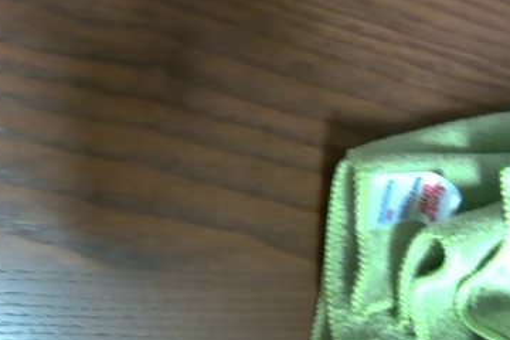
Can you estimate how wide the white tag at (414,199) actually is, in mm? Approximately 17mm
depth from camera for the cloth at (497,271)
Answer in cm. Approximately 17.1cm
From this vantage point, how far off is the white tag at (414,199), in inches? Approximately 6.4in
